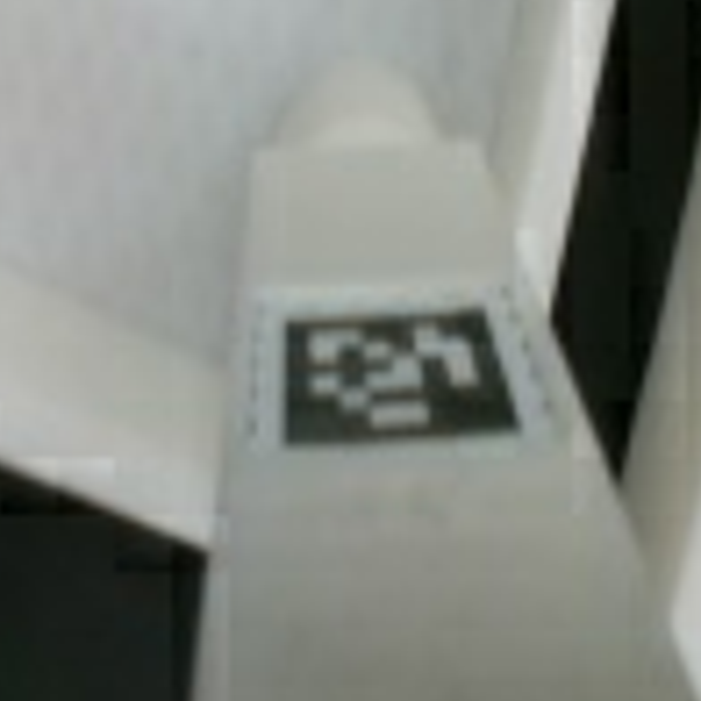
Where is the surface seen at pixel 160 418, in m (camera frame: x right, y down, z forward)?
(-0.029, 0.006, 0.172)

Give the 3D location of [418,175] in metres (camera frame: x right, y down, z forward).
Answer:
(0.009, -0.012, 0.142)

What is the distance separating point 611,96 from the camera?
0.605ft

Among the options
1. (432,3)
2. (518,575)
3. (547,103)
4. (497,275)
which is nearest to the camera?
(518,575)

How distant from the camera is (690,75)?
184 millimetres

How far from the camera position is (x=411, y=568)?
8.1cm

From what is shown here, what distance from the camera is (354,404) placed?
0.10 metres

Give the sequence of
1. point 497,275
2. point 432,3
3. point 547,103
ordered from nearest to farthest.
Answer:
point 497,275 → point 547,103 → point 432,3

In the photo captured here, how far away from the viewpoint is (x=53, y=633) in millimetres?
200

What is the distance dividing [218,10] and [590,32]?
0.06 metres

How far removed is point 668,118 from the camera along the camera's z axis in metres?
0.18

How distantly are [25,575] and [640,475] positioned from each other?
106 millimetres

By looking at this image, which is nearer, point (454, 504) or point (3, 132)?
point (454, 504)

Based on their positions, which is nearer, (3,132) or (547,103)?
(547,103)

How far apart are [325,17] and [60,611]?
75 millimetres

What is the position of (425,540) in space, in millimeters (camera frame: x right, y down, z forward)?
(6, 8, 83)

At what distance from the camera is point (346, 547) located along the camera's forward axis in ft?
0.27

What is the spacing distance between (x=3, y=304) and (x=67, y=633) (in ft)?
0.13

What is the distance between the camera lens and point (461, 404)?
0.10 meters

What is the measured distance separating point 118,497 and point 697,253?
0.305ft

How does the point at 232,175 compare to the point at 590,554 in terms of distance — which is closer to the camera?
the point at 590,554

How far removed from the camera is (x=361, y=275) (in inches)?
4.68

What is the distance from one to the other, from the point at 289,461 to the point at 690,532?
0.316 ft
